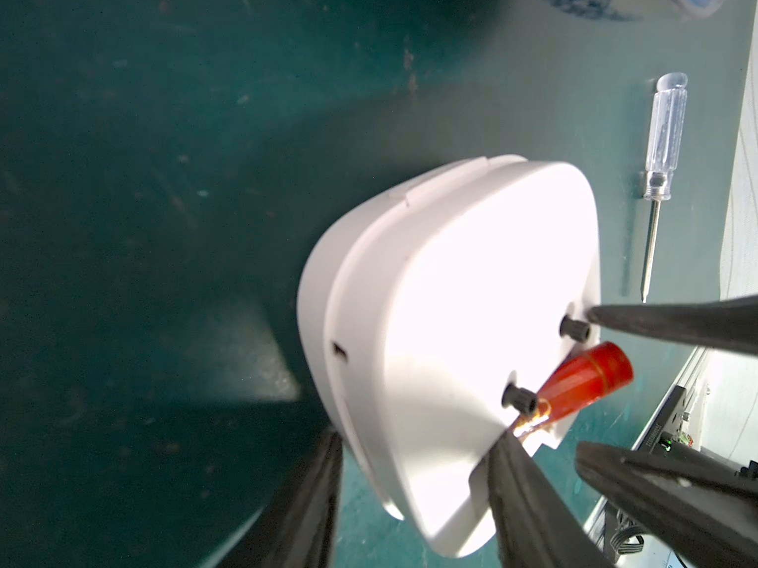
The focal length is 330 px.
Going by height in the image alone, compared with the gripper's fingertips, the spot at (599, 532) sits lower.
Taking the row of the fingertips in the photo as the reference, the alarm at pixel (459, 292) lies above it.
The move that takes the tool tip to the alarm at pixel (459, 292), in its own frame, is 0.9 centimetres right, 5.0 centimetres up and 0.0 centimetres forward.
